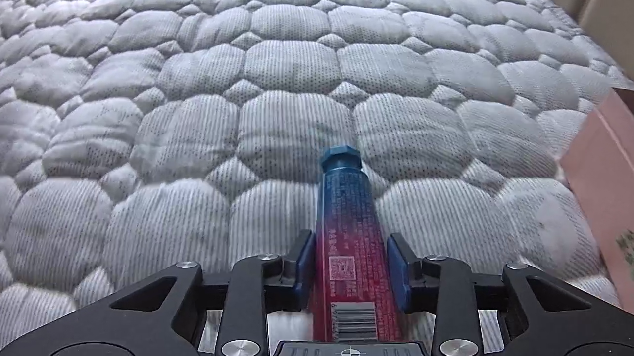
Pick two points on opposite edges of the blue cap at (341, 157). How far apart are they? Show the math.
True size ≈ 2.0 cm
Endpoints: (321, 159), (360, 157)
Apparent size = sqrt((360 - 321)^2 + (159 - 157)^2) = 39 px
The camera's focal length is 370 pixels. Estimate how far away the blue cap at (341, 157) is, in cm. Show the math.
Distance from the camera = focal length * true size / apparent size = 370 * 2.0 / 39 = 19.0 cm
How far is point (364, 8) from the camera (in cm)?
35.4
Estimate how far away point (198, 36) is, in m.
0.29
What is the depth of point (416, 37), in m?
0.32
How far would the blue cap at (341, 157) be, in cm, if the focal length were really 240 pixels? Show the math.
Distance from the camera = focal length * true size / apparent size = 240 * 2.0 / 39 = 12.3 cm
